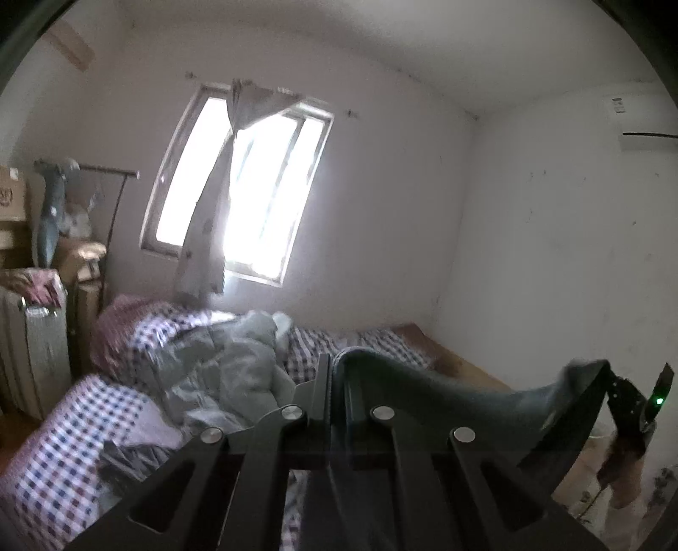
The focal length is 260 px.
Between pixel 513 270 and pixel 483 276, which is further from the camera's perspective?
pixel 483 276

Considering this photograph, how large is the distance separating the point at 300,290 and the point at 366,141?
1100 millimetres

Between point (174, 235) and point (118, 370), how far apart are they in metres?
0.928

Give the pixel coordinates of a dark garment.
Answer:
(445, 399)

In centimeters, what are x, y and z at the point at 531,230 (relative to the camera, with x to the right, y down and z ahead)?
(116.6, -37.0, 118.8)

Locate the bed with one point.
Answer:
(64,445)

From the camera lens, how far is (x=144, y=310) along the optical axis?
1.075 metres

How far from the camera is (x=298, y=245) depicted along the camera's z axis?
1557 millimetres

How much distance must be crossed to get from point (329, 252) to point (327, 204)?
0.983ft

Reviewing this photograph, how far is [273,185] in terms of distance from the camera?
1.541m

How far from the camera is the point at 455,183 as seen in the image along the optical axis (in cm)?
177.6

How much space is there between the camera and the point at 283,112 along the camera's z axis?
4.419ft

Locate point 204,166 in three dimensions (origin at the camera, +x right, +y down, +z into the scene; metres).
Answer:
(-0.810, -0.793, 1.353)

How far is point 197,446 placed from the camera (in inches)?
2.32

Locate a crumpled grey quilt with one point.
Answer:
[237, 365]

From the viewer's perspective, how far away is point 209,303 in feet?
4.782

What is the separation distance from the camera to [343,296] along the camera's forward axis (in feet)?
5.533

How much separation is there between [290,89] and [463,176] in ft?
4.846

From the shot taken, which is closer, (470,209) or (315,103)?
(315,103)

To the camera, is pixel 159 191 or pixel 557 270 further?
pixel 159 191
